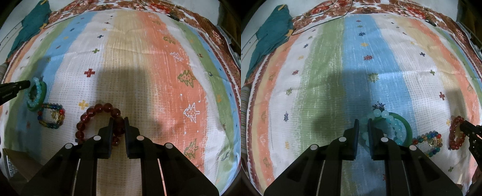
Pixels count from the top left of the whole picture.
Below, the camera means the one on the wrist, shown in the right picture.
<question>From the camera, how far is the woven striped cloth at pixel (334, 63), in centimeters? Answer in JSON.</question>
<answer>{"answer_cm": 18.6}</answer>
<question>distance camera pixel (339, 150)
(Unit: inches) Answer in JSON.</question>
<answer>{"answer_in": 2.6}</answer>
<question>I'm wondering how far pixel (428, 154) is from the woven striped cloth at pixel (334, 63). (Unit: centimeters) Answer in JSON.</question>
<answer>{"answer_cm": 25.9}</answer>
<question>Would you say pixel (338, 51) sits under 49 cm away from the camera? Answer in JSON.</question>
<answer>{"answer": true}</answer>
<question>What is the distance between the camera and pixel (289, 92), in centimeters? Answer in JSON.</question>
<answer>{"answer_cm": 16.1}</answer>
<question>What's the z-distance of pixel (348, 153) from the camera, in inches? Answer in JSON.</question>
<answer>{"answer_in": 2.6}</answer>
